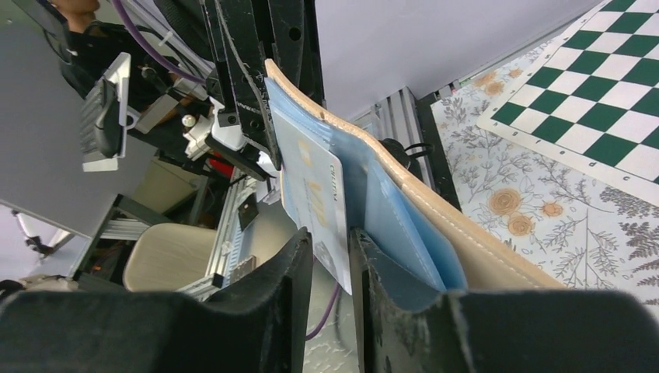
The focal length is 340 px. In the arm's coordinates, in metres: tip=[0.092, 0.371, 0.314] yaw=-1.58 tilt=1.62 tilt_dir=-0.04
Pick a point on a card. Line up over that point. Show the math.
Card: at (311, 175)
Spot straight below the gripper: (330, 231)
Gap right in the image ≈ 0.007 m (measured in the arm's xy plane; from this camera angle, the point appears left of the landing spot)
Gap up in the image ≈ 0.013 m
Image right, in the arm's axes = (cos(yaw), sin(yaw)) = (cos(-1.58), sin(-1.58)) = (-0.009, -1.000)
Image up, in the arm's axes = (-sin(yaw), cos(yaw)) = (1.000, -0.009)
Move = gap right · image right + gap up · image up = 0.007 · (-0.009, -1.000) + 0.013 · (1.000, -0.009) = (0.013, -0.007) m
Goal = tip + move = (0.092, 0.371) + (0.013, -0.007) = (0.105, 0.364) m
Distance to move = √(0.013² + (-0.007)²) = 0.015 m
Lined up before moving (within 0.02 m)? 0.015 < 0.02, so yes
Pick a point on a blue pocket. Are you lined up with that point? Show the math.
Blue pocket: at (389, 214)
Spot straight below the gripper: (330, 231)
Gap right in the image ≈ 0.039 m
Gap up in the image ≈ -0.023 m (measured in the arm's xy plane; from this camera angle, the point appears above the landing spot)
Image right, in the arm's axes = (cos(yaw), sin(yaw)) = (cos(-1.58), sin(-1.58)) = (-0.009, -1.000)
Image up, in the arm's axes = (-sin(yaw), cos(yaw)) = (1.000, -0.009)
Move = gap right · image right + gap up · image up = 0.039 · (-0.009, -1.000) + (-0.023) · (1.000, -0.009) = (-0.023, -0.039) m
Goal = tip + move = (0.092, 0.371) + (-0.023, -0.039) = (0.069, 0.332) m
Distance to move = √((-0.023)² + (-0.039)²) = 0.045 m
Lined up (within 0.02 m)? 0.045 ≥ 0.02, so no
